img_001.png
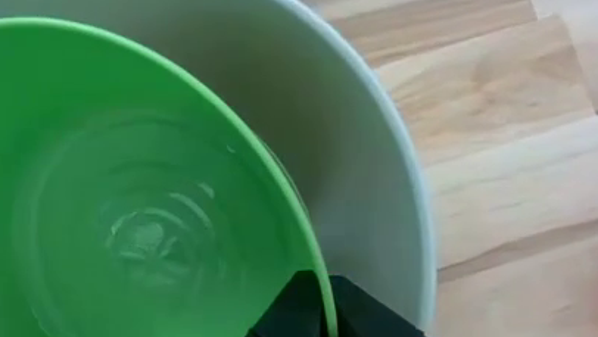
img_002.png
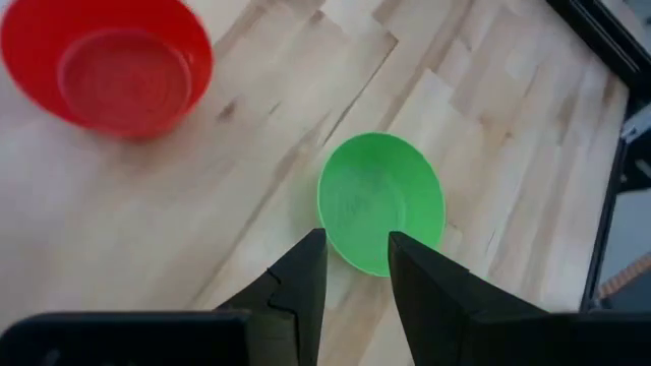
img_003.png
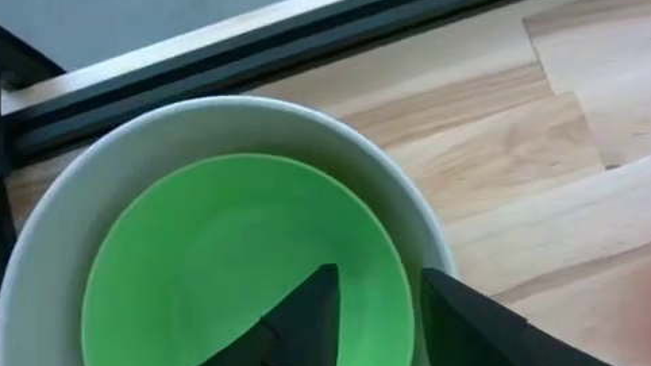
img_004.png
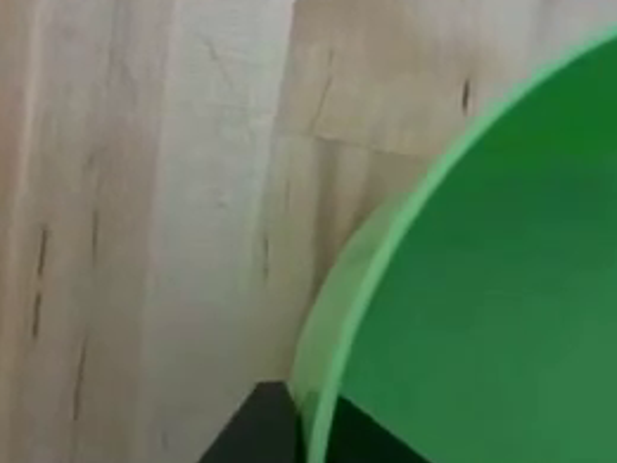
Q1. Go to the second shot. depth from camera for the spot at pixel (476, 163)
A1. I'd estimate 388 mm.

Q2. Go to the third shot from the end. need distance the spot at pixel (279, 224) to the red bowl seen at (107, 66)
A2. It comes to 184 mm.

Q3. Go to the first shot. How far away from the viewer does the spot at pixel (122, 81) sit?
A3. Close to 118 mm.

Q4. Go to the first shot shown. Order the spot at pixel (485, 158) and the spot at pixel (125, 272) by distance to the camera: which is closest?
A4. Pretty sure it's the spot at pixel (125, 272).

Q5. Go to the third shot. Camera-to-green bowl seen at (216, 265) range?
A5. Estimated at 200 mm.

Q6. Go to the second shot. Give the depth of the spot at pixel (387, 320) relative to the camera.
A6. Approximately 308 mm.

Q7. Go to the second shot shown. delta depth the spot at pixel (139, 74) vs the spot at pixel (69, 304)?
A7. The gap is 42 mm.

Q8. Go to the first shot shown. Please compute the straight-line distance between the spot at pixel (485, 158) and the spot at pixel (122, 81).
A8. I get 141 mm.

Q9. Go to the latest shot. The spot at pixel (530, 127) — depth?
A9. 126 mm or so.

